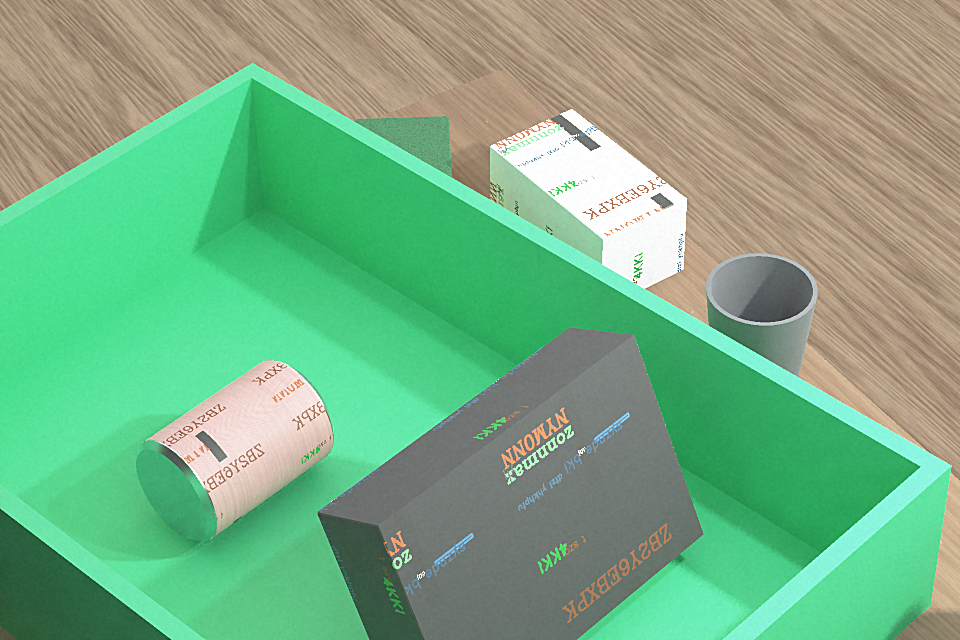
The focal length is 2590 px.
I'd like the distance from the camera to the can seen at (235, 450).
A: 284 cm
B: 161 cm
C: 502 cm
B
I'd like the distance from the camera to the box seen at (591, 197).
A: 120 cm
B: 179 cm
B
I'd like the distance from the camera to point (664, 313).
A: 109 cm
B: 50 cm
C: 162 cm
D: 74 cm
C
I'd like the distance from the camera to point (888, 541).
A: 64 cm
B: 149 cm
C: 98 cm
B
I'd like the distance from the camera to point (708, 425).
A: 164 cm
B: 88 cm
A
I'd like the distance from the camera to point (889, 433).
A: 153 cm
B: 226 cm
A
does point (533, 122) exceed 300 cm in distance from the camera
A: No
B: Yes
A
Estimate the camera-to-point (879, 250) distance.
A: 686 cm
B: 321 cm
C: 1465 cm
B
